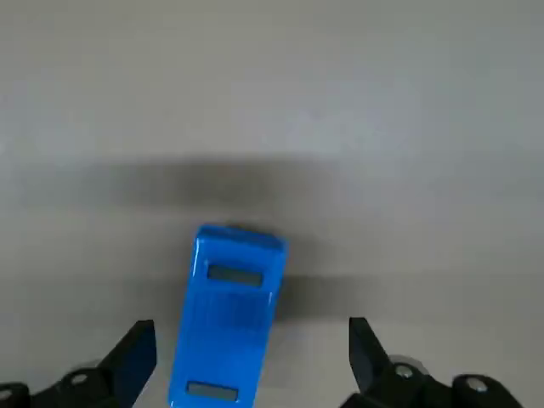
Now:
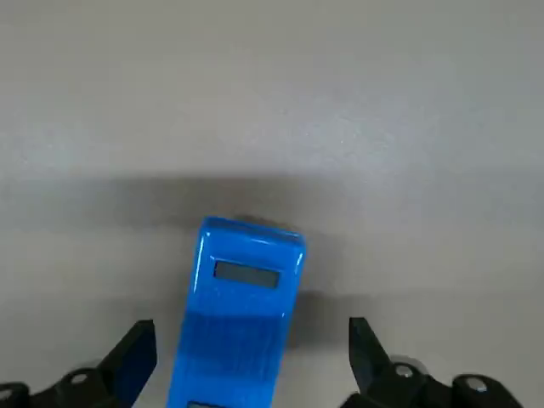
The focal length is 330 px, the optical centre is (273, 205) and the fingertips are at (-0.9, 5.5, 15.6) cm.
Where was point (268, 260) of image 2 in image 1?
[254, 263]
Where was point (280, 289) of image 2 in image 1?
[264, 288]
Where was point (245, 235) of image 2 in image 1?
[234, 242]
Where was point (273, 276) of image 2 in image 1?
[258, 277]
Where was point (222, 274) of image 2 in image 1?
[214, 275]
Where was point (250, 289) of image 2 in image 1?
[238, 288]
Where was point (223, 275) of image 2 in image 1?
[216, 277]
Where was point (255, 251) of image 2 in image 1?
[243, 256]
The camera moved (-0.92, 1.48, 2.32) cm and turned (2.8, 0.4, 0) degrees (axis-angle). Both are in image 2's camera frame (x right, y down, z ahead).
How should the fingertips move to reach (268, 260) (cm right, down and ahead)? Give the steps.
Match in image 1: (254, 263)
Lens distortion: small
Corrected for the turn = (254, 263) rotated by (-2.8, -0.4, 0) degrees = (251, 280)
Shift in y = 280 - 260 = 20 px
Pixels from centre = 280 - 205 = 75 px
Depth = (focal length * move down - pixels from centre * move ahead) / shift = (330 * 1.48 - 75 * 2.32) / 20 = (488.4 - 174) / 20 = 314.4 / 20 = 15.7 cm
Right of the camera = (x - centre x) * depth / focal length = (268 - 273) * 15.7 / 330 = -0.2 cm
Down from the camera = (y - centre y) * depth / focal length = (260 - 205) * 15.7 / 330 = 2.6 cm
From the fingertips = (right, down, depth) - fingertips = (-0.2, 2.6, 15.7) - (-0.9, 5.5, 15.6) = (0.7, -2.9, 0.1) cm
Between the fingers? no
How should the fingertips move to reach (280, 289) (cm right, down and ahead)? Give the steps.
Match in image 1: (264, 288)
Lens distortion: small
Corrected for the turn = (264, 288) rotated by (-2.8, -0.4, 0) degrees = (262, 305)
Shift in x = 262 - 280 = -18 px
Pixels from centre = 262 - 273 = -11 px
Depth = (focal length * move right - pixels from centre * move ahead) / shift = (330 * (-0.92) - (-11) * 2.32) / (-18) = (-303.6 - (-25.52)) / (-18) = -278.08 / (-18) = 15.4 cm
Right of the camera = (x - centre x) * depth / focal length = (280 - 273) * 15.4 / 330 = 0.3 cm
Down from the camera = (y - centre y) * depth / focal length = (289 - 205) * 15.4 / 330 = 3.9 cm
From the fingertips = (right, down, depth) - fingertips = (0.3, 3.9, 15.4) - (-0.9, 5.5, 15.6) = (1.2, -1.6, -0.2) cm
Between the fingers? maybe
